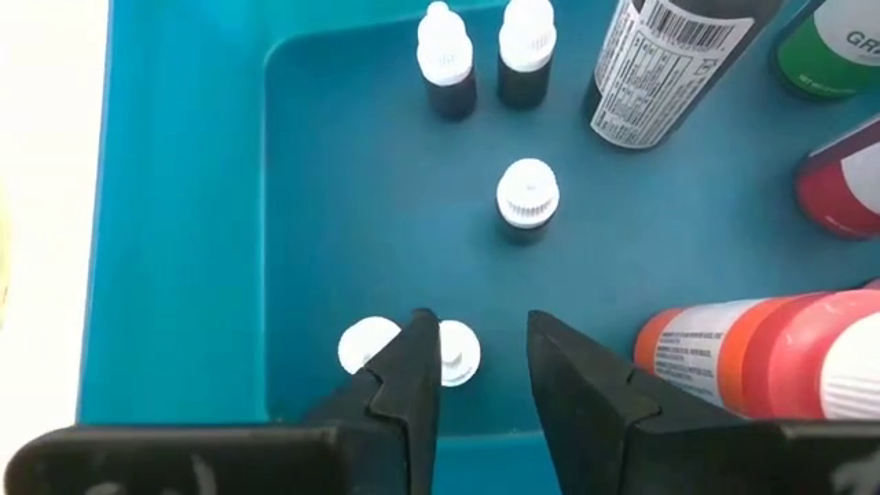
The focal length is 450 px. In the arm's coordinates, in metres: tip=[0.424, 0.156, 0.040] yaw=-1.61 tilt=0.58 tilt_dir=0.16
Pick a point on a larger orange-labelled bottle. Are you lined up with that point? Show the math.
Larger orange-labelled bottle: pixel (750, 360)
Spot straight below the gripper: (489, 332)
Gap right in the image ≈ 0.050 m
Gap up in the image ≈ -0.007 m
Image right, in the arm's axes = (cos(yaw), sin(yaw)) = (cos(-1.61), sin(-1.61)) = (-0.039, -0.999)
Image up, in the arm's axes = (-sin(yaw), cos(yaw)) = (0.999, -0.039)
Move = gap right × image right + gap up × image up = 0.050 × (-0.039, -0.999) + (-0.007) × (0.999, -0.039) = (-0.009, -0.050) m
Target = tip + move = (0.424, 0.156) + (-0.009, -0.050) = (0.415, 0.106) m
Length of the move = √((-0.009)² + (-0.050)²) = 0.051 m
Lined up (within 0.02 m)? 0.051 ≥ 0.02, so no
